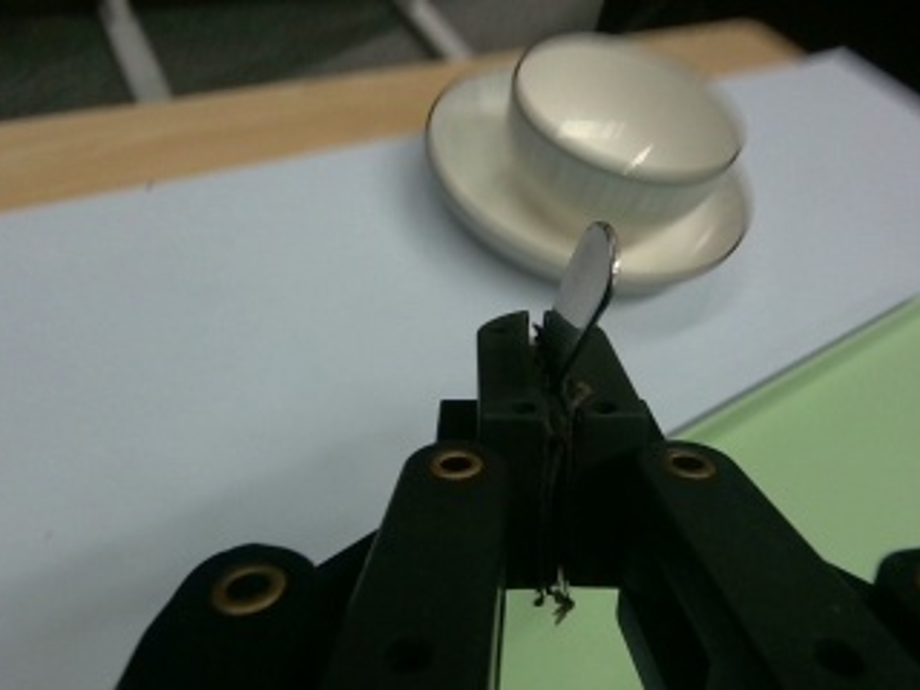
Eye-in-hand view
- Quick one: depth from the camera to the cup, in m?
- 0.342 m
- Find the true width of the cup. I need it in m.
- 0.111 m
